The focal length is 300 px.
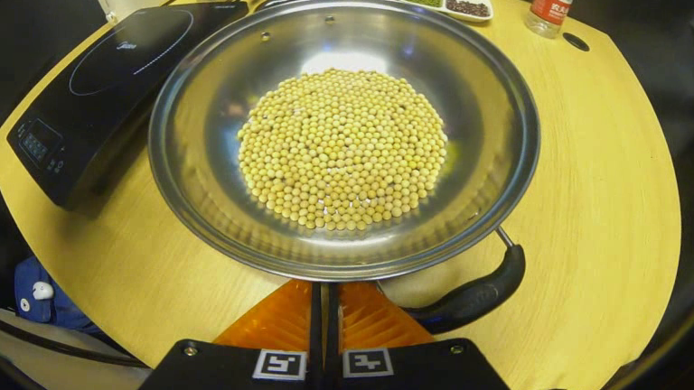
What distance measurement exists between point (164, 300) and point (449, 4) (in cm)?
56.3

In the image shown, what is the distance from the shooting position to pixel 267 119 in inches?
9.06

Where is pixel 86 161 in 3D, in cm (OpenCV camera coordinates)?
(-22.9, -2.3, 17.8)

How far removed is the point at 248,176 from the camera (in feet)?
0.69

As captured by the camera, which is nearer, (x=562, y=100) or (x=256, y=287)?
(x=256, y=287)

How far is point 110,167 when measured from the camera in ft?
0.76

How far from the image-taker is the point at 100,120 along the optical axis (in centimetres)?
19.9

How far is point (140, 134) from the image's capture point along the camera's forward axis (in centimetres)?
23.9

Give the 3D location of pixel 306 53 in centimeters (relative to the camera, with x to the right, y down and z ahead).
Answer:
(-3.6, -15.1, 24.1)

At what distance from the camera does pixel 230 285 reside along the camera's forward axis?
0.20 meters

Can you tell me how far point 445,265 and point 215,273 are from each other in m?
0.17

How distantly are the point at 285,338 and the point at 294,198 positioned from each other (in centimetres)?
12.7

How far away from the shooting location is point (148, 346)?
0.16 m

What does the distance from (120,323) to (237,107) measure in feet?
0.81

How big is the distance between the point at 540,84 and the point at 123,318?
0.53 metres

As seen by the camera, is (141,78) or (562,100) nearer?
(141,78)

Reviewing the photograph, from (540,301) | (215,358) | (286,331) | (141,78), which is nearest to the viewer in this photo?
(215,358)

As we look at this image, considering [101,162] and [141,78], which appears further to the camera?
[141,78]

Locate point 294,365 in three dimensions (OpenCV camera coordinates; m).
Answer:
(-0.014, 0.059, 0.072)

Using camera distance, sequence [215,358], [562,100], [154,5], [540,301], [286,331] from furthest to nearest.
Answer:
[154,5] > [562,100] > [540,301] > [286,331] > [215,358]

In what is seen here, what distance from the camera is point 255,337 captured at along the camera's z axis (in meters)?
0.09

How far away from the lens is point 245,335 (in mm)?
92

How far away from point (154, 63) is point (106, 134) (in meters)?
0.11
